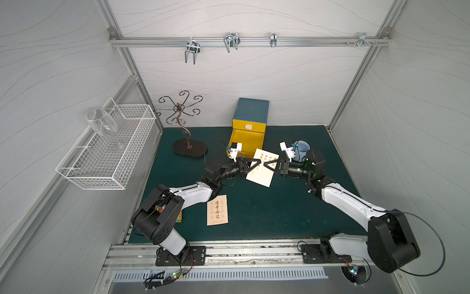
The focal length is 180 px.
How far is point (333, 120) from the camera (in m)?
1.21
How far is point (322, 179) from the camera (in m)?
0.66
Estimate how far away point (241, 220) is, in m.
0.84
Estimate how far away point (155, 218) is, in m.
0.46
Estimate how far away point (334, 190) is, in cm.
58.3
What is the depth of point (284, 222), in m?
0.84
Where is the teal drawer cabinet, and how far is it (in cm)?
(249, 109), 102.7 cm
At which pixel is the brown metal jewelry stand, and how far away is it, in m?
(190, 147), 1.112 m
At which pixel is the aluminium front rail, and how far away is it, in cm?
(130, 256), 76.8 cm
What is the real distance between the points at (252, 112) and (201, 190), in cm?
56.7
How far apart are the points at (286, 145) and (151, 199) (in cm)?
52.0
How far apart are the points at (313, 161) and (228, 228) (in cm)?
50.0
